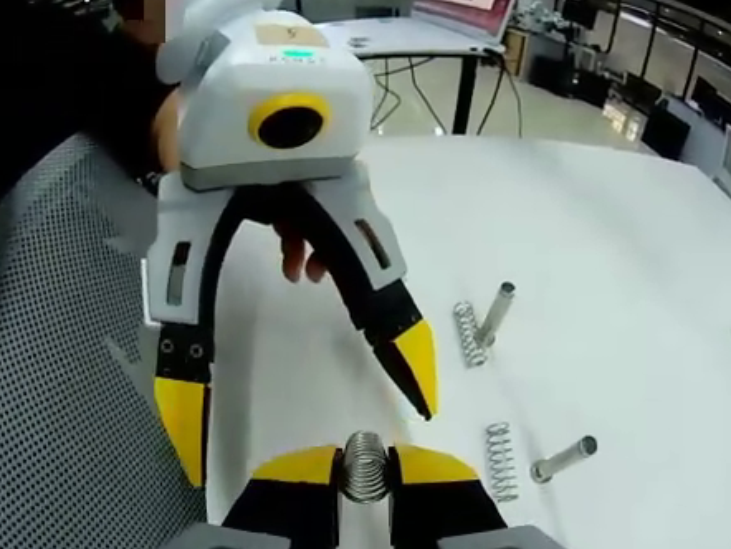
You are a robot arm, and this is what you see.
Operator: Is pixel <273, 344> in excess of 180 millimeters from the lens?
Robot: Yes.
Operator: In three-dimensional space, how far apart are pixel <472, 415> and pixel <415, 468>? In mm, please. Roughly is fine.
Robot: 142 millimeters.
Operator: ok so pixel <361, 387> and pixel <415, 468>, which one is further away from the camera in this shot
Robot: Pixel <361, 387>.
